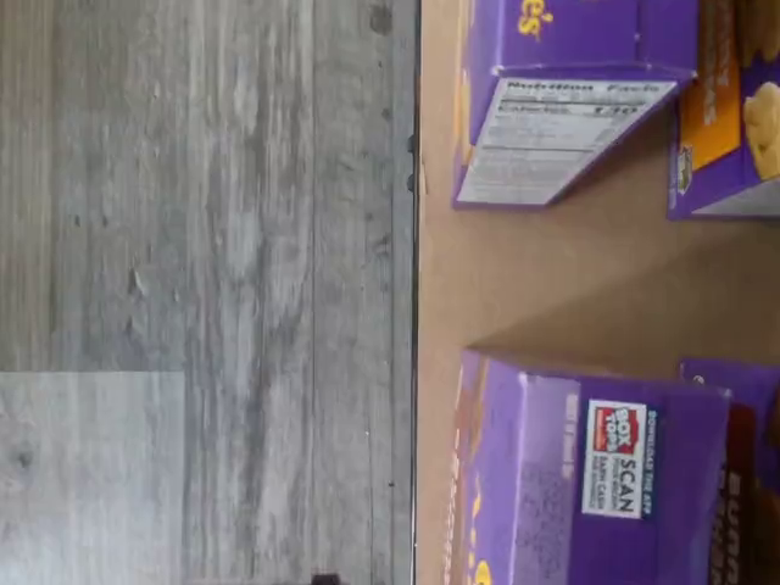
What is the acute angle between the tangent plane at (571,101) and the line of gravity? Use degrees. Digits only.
0

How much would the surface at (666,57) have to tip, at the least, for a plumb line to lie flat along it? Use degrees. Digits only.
79

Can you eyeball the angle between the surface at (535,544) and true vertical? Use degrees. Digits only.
82

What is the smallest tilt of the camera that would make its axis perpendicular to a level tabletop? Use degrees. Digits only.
4

